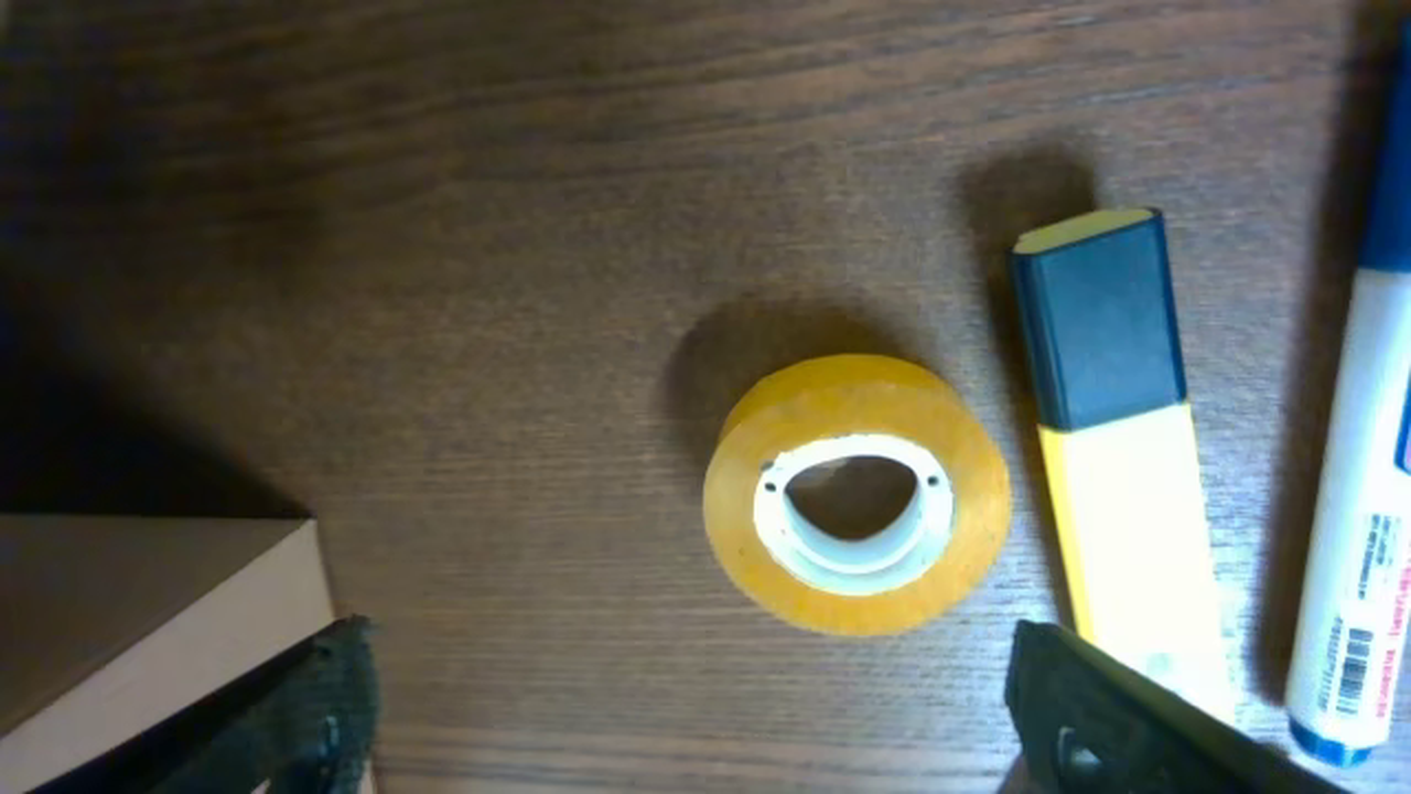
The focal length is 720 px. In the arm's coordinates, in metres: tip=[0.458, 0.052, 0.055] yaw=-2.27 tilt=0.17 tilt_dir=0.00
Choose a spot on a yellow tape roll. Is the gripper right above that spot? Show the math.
Yellow tape roll: pixel (845, 406)
Spot straight below the gripper: (725, 506)
Offset right in the picture ≈ 0.021 m
Offset up in the picture ≈ 0.022 m
Picture right, in the arm's axes = (cos(yaw), sin(yaw)) = (cos(-2.27), sin(-2.27)) = (-0.644, -0.765)
Picture up, in the arm's axes = (-sin(yaw), cos(yaw)) = (0.765, -0.644)
Move = offset right × picture right + offset up × picture up = 0.021 × (-0.644, -0.765) + 0.022 × (0.765, -0.644) = (0.003, -0.030) m
Target = tip + move = (0.458, 0.052) + (0.003, -0.030) = (0.461, 0.022) m
Length of the move = √(0.003² + (-0.030)²) = 0.030 m
Lined up (within 0.02 m)? 0.030 ≥ 0.02, so no
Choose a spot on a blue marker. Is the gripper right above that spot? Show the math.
Blue marker: pixel (1350, 642)
Spot straight below the gripper: (725, 506)
Offset right in the picture ≈ 0.121 m
Offset up in the picture ≈ -0.024 m
Picture right, in the arm's axes = (cos(yaw), sin(yaw)) = (cos(-2.27), sin(-2.27)) = (-0.644, -0.765)
Picture up, in the arm's axes = (-sin(yaw), cos(yaw)) = (0.765, -0.644)
Move = offset right × picture right + offset up × picture up = 0.121 × (-0.644, -0.765) + (-0.024) × (0.765, -0.644) = (-0.096, -0.077) m
Target = tip + move = (0.458, 0.052) + (-0.096, -0.077) = (0.362, -0.025) m
Length of the move = √((-0.096)² + (-0.077)²) = 0.123 m
Lined up (within 0.02 m)? 0.123 ≥ 0.02, so no
